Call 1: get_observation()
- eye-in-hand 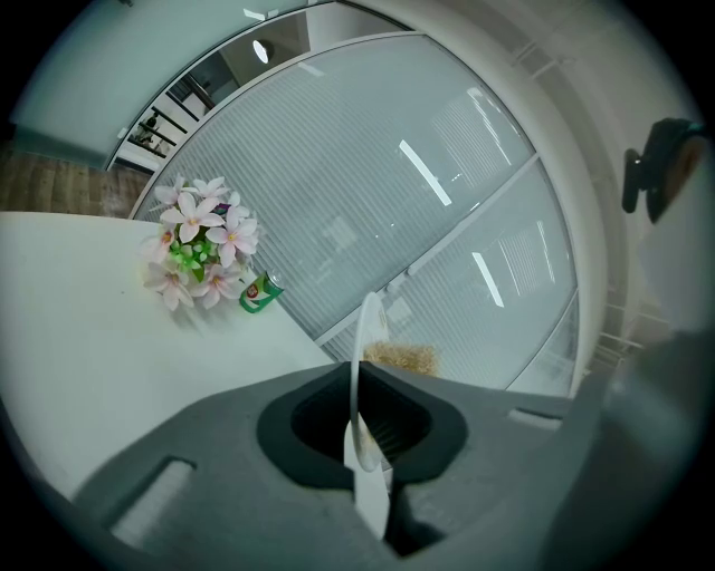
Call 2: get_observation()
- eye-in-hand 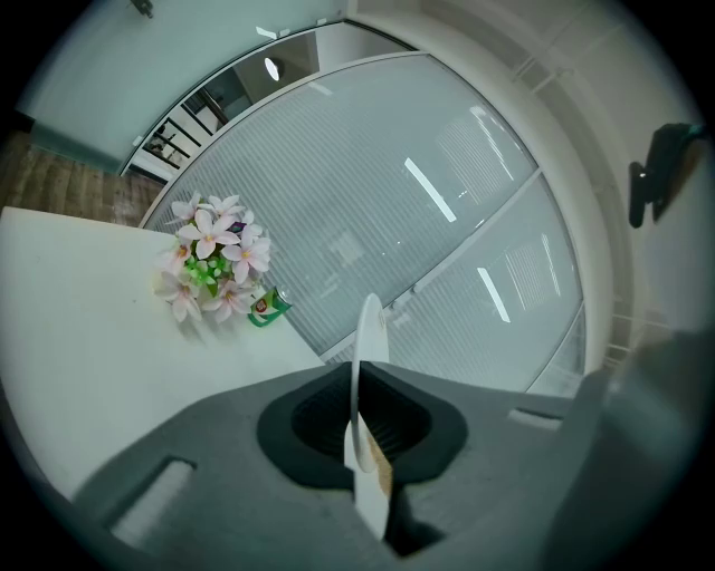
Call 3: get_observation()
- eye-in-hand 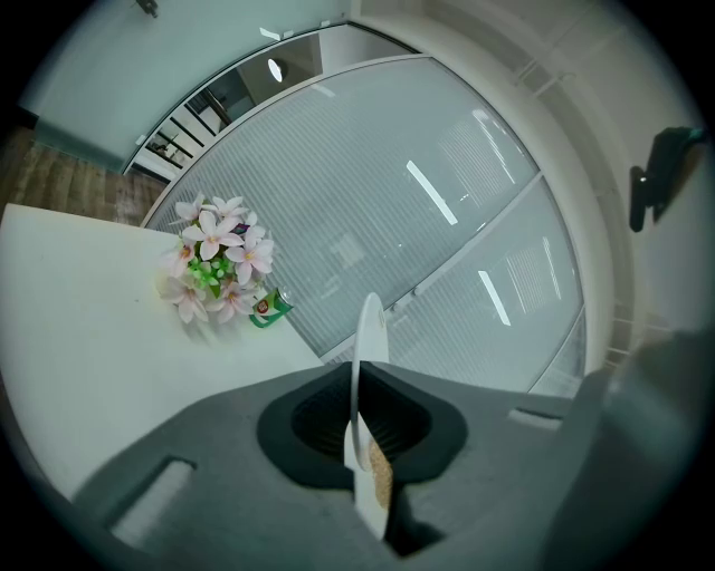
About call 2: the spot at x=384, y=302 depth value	610 mm
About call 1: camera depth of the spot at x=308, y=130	492 mm
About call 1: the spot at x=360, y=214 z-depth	564 mm
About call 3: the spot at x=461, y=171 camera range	597 mm
